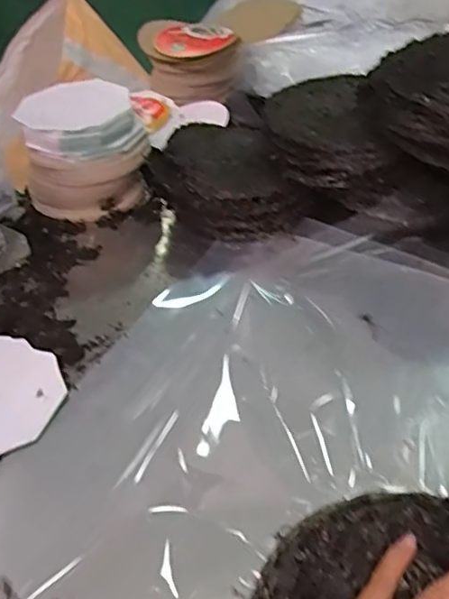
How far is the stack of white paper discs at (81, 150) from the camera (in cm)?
84.6
